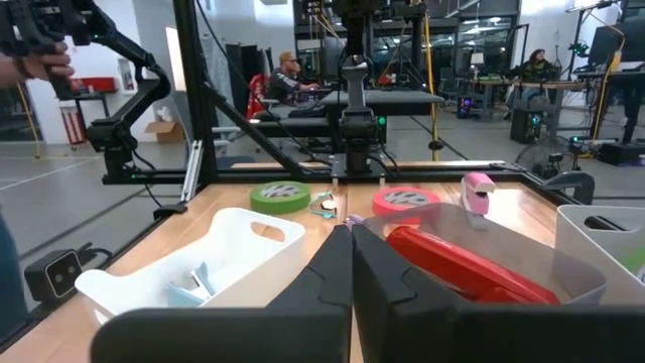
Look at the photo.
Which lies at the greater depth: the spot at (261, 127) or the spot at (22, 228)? the spot at (22, 228)
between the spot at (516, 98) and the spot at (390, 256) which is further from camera the spot at (516, 98)
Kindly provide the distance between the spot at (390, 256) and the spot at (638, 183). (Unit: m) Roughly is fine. 4.2 m
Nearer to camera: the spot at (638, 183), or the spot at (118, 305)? the spot at (118, 305)
